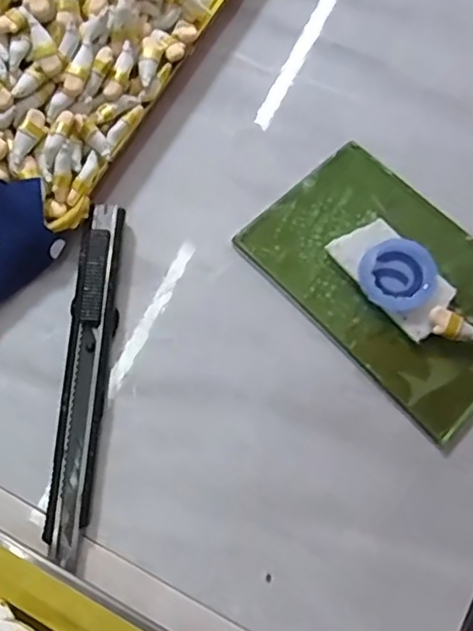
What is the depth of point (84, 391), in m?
0.218
